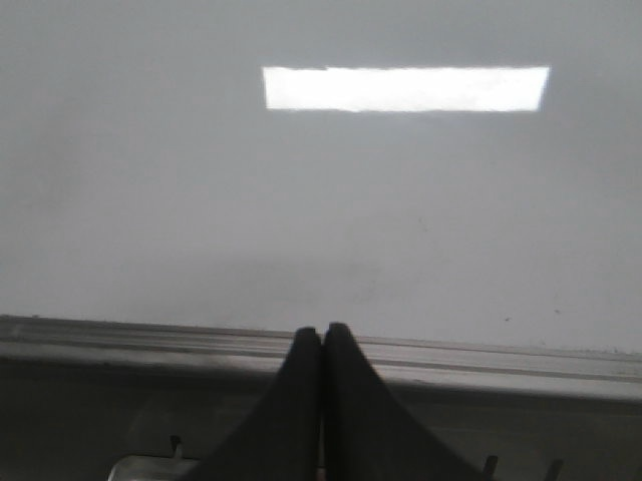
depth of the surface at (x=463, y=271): 215 mm
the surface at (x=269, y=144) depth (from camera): 233 mm
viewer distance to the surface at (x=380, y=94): 232 mm
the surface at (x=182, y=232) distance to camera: 227 mm
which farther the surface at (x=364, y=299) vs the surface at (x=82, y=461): the surface at (x=82, y=461)
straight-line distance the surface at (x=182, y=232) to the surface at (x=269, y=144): 58 mm
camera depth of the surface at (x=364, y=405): 80 mm
